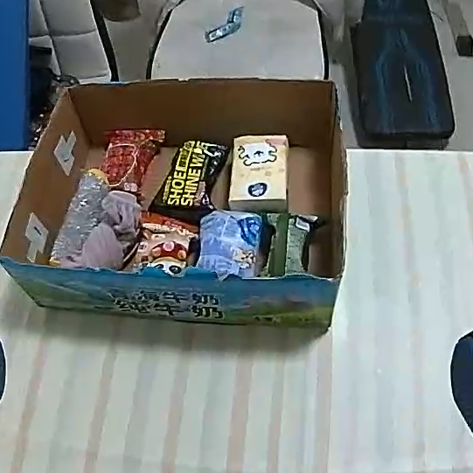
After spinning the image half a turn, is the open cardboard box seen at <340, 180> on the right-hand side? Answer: no
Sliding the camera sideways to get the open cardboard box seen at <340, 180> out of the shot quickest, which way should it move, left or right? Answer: left
